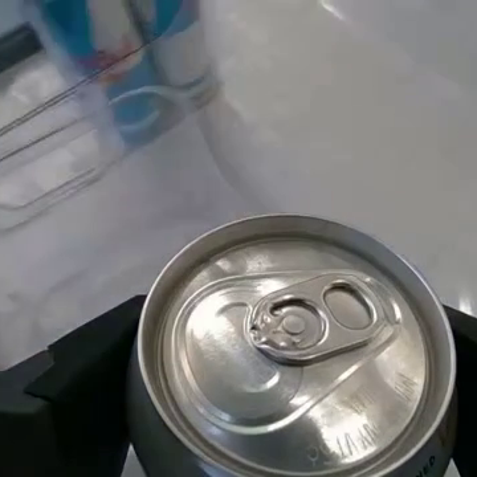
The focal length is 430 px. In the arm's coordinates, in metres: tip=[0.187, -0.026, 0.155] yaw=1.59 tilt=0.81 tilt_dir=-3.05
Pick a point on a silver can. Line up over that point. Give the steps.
Silver can: pixel (292, 378)
Spot straight below the gripper: (288, 317)
Error right in the image ≈ 0.000 m
Error up in the image ≈ -0.019 m
Image right, in the arm's axes = (cos(yaw), sin(yaw)) = (cos(1.59), sin(1.59)) = (-0.019, 1.000)
Image up, in the arm's axes = (-sin(yaw), cos(yaw)) = (-1.000, -0.019)
Move = error right × image right + error up × image up = 0.000 × (-0.019, 1.000) + (-0.019) × (-1.000, -0.019) = (0.019, 0.000) m
Goal = tip + move = (0.187, -0.026) + (0.019, 0.000) = (0.206, -0.026) m
Length of the move = √(0.019² + 0.000²) = 0.019 m
Already lined up (within 0.02 m)? 0.019 < 0.02, so yes
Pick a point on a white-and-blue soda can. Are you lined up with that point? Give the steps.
White-and-blue soda can: pixel (94, 32)
Spot straight below the gripper: (288, 317)
Error right in the image ≈ -0.111 m
Error up in the image ≈ 0.202 m
Image right, in the arm's axes = (cos(yaw), sin(yaw)) = (cos(1.59), sin(1.59)) = (-0.019, 1.000)
Image up, in the arm's axes = (-sin(yaw), cos(yaw)) = (-1.000, -0.019)
Move = error right × image right + error up × image up = -0.111 × (-0.019, 1.000) + 0.202 × (-1.000, -0.019) = (-0.200, -0.115) m
Goal = tip + move = (0.187, -0.026) + (-0.200, -0.115) = (-0.013, -0.141) m
Length of the move = √((-0.200)² + (-0.115)²) = 0.231 m
Lined up (within 0.02 m)? 0.231 ≥ 0.02, so no
